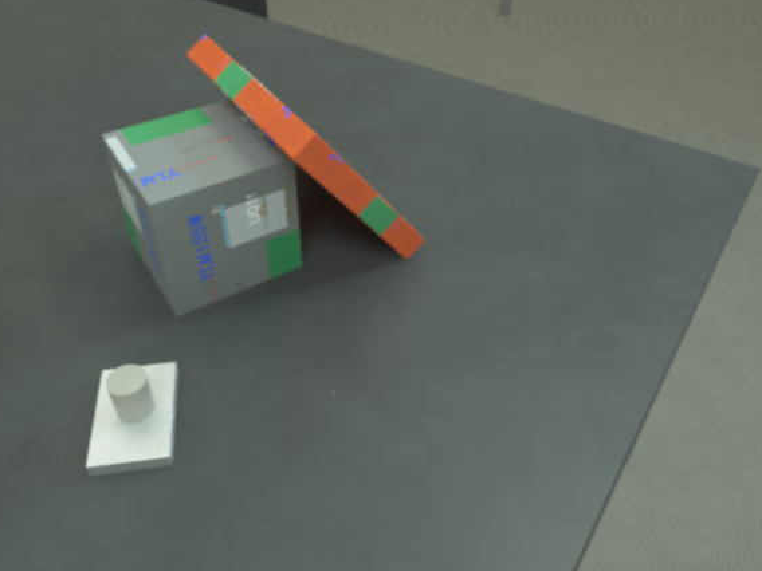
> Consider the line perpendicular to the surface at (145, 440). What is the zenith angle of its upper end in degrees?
0°.
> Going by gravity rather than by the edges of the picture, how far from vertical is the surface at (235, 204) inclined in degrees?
0°.
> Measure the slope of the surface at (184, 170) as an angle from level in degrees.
0°.
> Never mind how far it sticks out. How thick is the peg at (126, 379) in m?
0.021m.
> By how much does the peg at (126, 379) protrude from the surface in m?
0.024m.
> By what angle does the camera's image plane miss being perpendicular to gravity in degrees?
47°.
